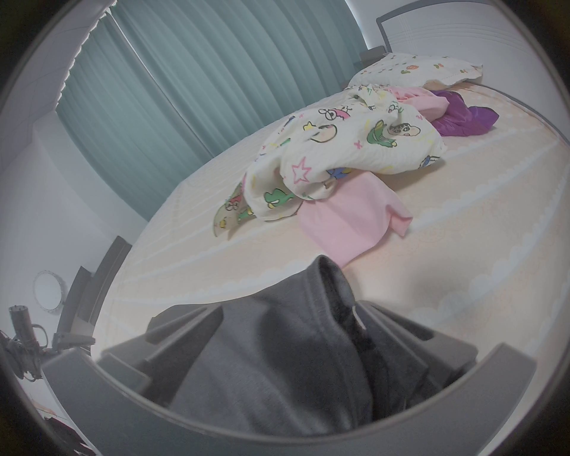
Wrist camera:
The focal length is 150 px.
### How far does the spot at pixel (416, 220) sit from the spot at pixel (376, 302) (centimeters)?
around 8.7 centimeters

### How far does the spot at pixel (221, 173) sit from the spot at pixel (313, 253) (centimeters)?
around 54.7 centimeters

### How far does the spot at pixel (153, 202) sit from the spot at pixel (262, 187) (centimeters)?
around 233.4 centimeters

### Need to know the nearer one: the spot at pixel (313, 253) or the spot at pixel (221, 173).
the spot at pixel (313, 253)

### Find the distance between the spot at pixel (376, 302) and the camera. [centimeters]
around 9.8 centimeters

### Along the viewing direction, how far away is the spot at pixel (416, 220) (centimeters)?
around 11.8 centimeters

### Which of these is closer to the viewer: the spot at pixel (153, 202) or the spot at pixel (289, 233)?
the spot at pixel (289, 233)

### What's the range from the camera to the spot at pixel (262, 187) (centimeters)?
around 17.5 centimeters

